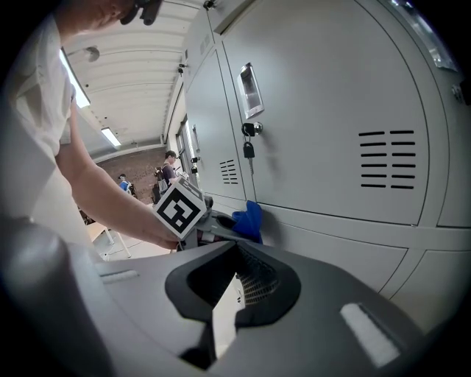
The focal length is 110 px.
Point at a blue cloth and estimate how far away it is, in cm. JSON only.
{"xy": [247, 220], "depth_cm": 20.5}
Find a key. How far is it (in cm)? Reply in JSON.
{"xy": [249, 153], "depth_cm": 16.7}
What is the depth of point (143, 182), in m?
3.61
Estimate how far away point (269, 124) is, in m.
0.16
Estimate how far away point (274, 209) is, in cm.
19.6
